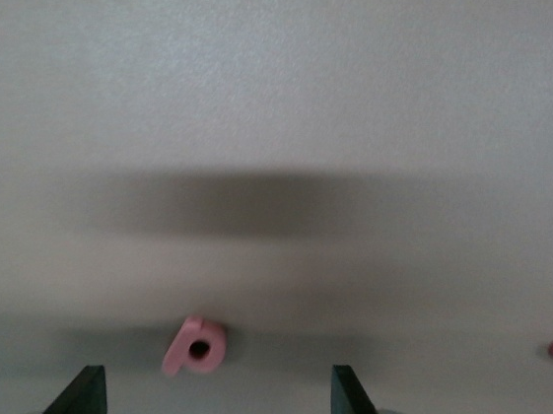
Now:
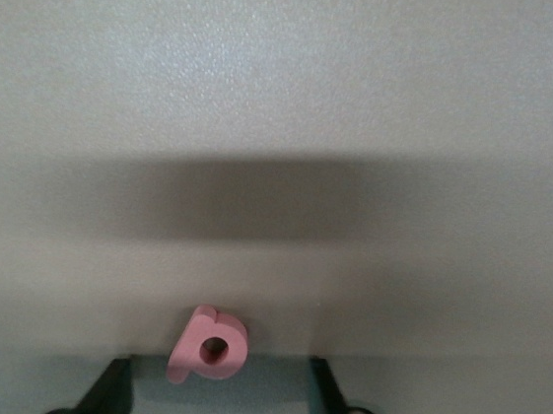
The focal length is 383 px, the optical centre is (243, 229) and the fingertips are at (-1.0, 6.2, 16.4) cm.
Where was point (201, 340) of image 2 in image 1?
[190, 342]
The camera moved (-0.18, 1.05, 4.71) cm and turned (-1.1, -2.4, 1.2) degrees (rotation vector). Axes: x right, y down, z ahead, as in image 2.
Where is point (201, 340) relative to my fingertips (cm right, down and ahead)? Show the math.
In image 1: (190, 342)
Lens distortion: small
With the camera's turn undone = (190, 342) rotated by (1.1, 2.4, -1.2) degrees = (209, 334)
Shift in x = 209 - 201 = 8 px, too small to triangulate
Estimated depth ~ 13.6 cm
Right of the camera = (x - centre x) * depth / focal length = (201 - 243) * 13.6 / 383 = -1.5 cm
Down from the camera = (y - centre y) * depth / focal length = (340 - 229) * 13.6 / 383 = 3.9 cm
From the fingertips = (right, down, depth) - fingertips = (-1.5, 3.9, 13.6) - (-1.0, 6.2, 16.4) = (-0.5, -2.3, -2.8) cm
Between the fingers? no
